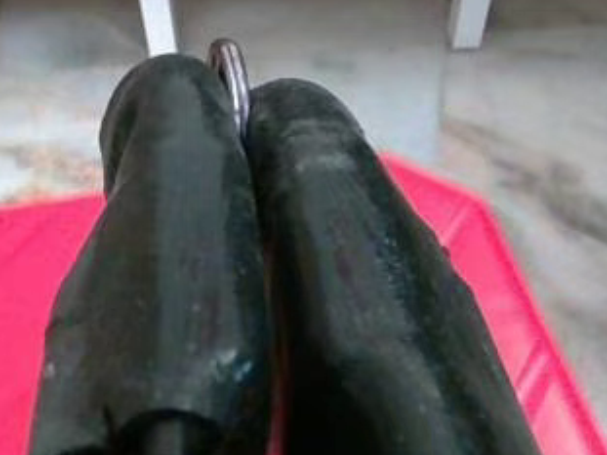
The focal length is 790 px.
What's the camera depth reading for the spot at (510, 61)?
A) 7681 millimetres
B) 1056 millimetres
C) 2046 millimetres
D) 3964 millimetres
B
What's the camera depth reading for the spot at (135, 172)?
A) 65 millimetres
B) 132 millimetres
A
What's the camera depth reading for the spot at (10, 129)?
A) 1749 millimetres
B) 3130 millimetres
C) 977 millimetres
C
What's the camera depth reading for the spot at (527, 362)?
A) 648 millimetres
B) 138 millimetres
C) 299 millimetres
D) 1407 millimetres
C
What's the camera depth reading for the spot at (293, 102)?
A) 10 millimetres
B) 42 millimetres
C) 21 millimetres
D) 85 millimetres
D
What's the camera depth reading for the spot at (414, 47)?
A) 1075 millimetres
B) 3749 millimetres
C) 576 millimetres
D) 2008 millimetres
A
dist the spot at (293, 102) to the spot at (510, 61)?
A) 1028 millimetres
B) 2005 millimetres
A
